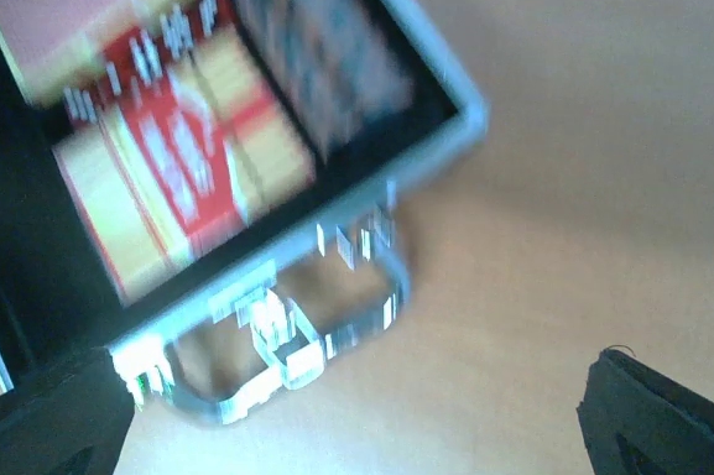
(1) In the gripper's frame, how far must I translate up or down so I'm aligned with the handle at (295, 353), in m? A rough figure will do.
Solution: down: 0.06 m
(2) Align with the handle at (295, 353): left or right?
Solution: left
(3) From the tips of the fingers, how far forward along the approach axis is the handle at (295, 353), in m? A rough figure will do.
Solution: 0.07 m
